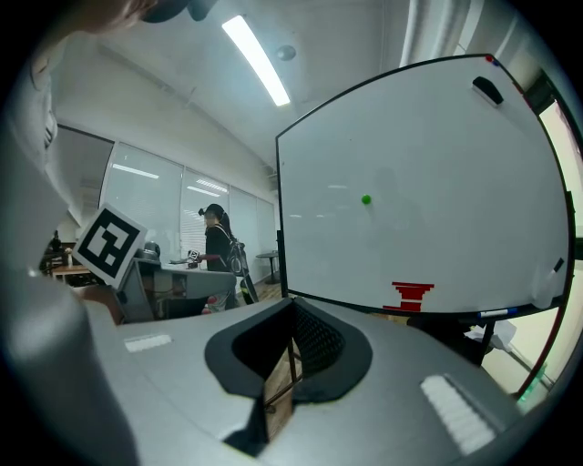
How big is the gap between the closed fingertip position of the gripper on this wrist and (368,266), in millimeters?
390

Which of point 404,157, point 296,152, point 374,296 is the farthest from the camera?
point 296,152

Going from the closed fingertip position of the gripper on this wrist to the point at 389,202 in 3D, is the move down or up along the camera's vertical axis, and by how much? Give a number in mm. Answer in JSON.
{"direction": "up", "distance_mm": 136}

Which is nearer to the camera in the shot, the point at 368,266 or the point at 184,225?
the point at 368,266

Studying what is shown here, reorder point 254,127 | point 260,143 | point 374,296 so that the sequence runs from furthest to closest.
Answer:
point 260,143, point 254,127, point 374,296

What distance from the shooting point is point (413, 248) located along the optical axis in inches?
12.14

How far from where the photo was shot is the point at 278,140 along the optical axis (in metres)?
0.665

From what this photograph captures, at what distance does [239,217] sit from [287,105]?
2.490m

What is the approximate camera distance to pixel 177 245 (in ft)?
5.698

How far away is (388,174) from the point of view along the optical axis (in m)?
0.341

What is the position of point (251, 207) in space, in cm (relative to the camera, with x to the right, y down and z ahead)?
(-107.9, -63.6, 351.8)

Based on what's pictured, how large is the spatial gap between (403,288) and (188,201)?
2727 millimetres

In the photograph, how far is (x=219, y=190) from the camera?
2.601 m

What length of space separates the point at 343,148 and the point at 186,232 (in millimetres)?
2426

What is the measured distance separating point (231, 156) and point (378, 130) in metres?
3.330

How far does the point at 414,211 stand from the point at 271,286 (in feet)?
10.285

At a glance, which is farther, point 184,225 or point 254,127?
point 254,127

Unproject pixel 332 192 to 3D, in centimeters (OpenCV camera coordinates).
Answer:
(14.2, -14.0, 47.6)

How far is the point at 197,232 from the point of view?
208.9 centimetres

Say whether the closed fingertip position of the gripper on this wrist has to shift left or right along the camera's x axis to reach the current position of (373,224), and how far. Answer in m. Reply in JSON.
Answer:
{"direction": "right", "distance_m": 0.254}

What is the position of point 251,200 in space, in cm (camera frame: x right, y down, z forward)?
(-109.1, -81.4, 354.2)

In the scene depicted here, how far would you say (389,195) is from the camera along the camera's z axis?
346 mm

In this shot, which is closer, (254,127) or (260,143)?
(254,127)

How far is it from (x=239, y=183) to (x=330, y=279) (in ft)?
10.650

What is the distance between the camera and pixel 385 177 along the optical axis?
34.7 centimetres

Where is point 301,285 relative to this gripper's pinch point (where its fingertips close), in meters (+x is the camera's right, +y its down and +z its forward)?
(0.045, 0.196, 0.497)

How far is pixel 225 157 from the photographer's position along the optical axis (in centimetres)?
266.6
